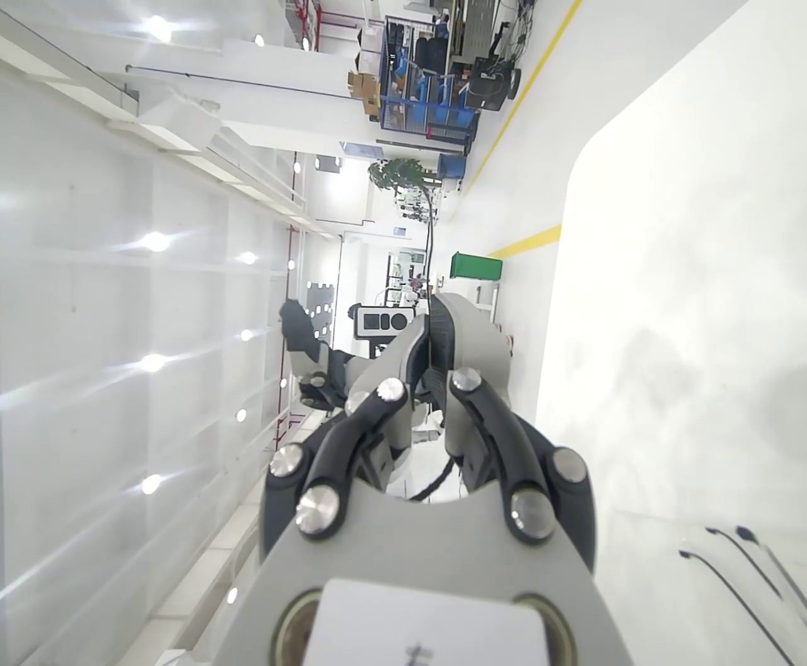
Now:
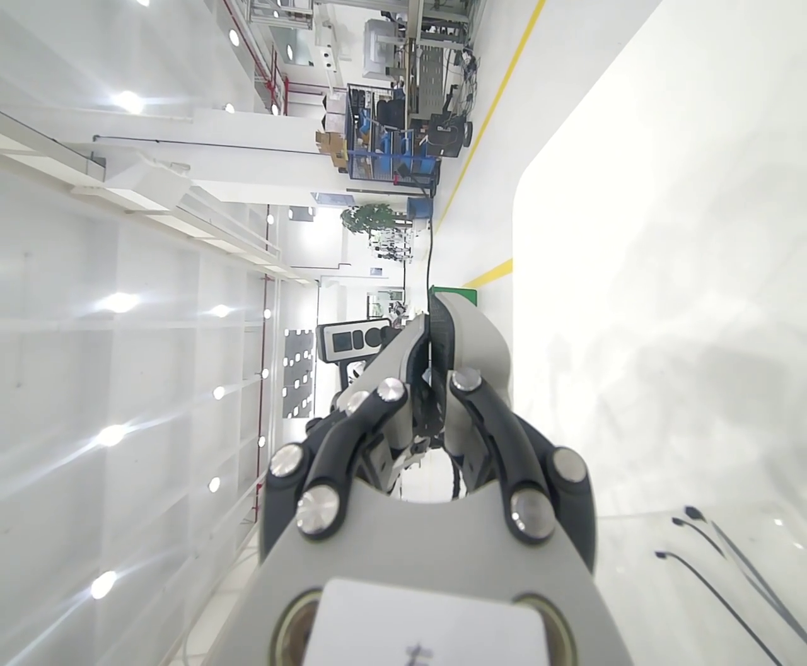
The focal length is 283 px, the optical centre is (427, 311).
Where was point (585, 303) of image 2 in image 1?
[643, 299]
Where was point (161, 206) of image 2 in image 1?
[192, 146]
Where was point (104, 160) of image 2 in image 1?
[138, 93]
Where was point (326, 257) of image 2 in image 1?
[351, 212]
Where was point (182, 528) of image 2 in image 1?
[214, 448]
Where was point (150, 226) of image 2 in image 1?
[182, 167]
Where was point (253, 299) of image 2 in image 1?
[279, 249]
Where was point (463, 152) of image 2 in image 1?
[506, 105]
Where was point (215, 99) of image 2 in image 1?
[245, 28]
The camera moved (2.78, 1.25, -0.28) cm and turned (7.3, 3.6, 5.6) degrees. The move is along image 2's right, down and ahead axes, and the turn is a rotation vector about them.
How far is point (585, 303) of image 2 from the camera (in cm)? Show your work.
Same point in image 1: (643, 299)
Lens distortion: small
Corrected for the turn = (643, 299) rotated by (-7.3, -3.6, -5.6) degrees = (615, 316)
Shift in x = 615 - 585 = 30 px
Pixels from centre = 615 - 427 = 188 px
Depth = (focal length * move right - pixels from centre * move ahead) / shift = (283 * 2.78 - 188 * (-0.28)) / 30 = (786.74 - (-52.64)) / 30 = 839.38 / 30 = 28.0 cm
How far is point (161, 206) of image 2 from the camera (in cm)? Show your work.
Same point in image 1: (192, 146)
Lens distortion: small
Corrected for the turn = (192, 146) rotated by (-7.3, -3.6, -5.6) degrees = (162, 207)
Shift in x = 162 - 161 = 1 px, too small to triangulate
Depth ~ 384.2 cm
